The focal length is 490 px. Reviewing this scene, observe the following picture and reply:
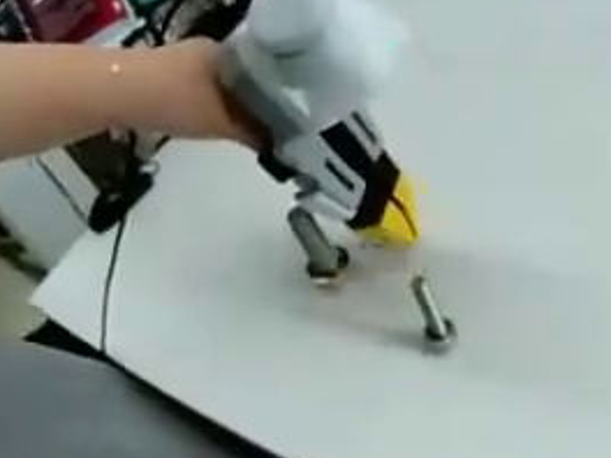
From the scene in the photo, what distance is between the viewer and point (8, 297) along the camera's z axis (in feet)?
9.35

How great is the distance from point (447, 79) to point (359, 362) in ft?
1.20

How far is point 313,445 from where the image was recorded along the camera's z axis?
0.28 m

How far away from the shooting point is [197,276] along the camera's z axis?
0.46m

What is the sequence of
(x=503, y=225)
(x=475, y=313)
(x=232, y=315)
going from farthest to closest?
(x=232, y=315) → (x=503, y=225) → (x=475, y=313)

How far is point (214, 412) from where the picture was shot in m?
0.33

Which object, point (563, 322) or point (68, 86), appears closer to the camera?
point (68, 86)

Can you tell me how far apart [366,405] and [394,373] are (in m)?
0.03

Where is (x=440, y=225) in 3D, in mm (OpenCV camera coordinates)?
(105, -4, 371)

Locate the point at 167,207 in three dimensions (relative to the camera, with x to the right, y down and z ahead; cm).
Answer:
(-17.3, -2.9, 60.2)

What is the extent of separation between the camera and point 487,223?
0.35 metres

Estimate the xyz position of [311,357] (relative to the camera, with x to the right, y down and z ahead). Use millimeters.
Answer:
(5, 89, 331)

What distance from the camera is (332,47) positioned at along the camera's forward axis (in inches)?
8.19

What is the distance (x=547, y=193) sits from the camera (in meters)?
0.34

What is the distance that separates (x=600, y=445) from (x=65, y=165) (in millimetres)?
2462

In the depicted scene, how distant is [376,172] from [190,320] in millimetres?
213

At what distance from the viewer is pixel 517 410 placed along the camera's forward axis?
0.24 meters

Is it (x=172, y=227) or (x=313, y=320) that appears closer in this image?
(x=313, y=320)

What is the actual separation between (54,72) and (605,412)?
0.34m

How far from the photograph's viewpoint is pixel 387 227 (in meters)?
0.33

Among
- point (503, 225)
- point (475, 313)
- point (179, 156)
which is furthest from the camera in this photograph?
point (179, 156)

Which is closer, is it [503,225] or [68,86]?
[68,86]

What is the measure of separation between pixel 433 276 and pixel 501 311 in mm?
60
